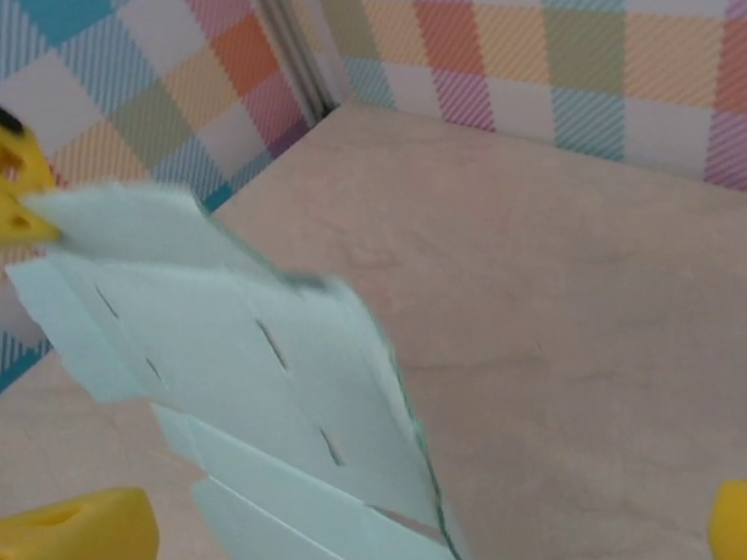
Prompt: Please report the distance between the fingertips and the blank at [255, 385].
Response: It measures 12.7 cm.

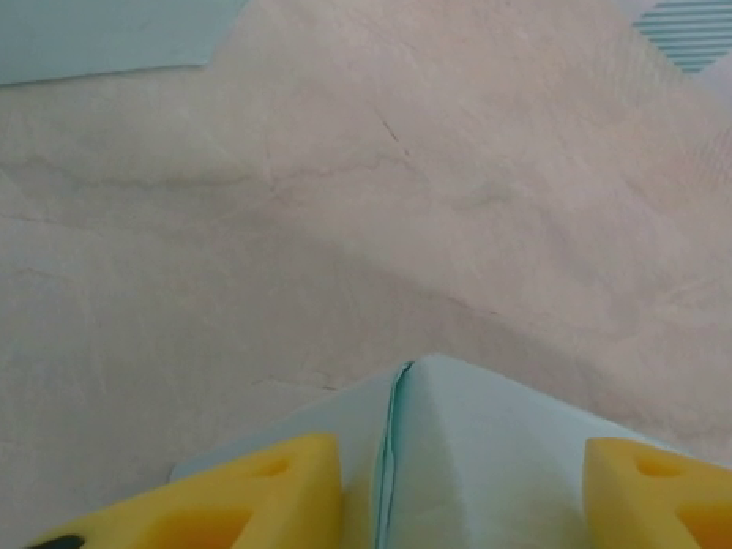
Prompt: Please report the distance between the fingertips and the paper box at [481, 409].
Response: It measures 1.4 cm.

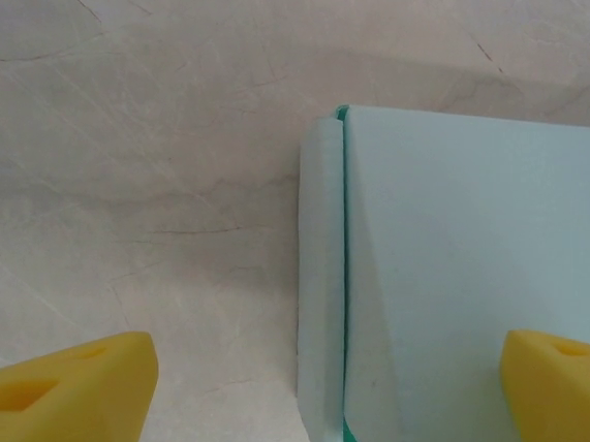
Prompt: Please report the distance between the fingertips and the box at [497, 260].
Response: It measures 5.2 cm.

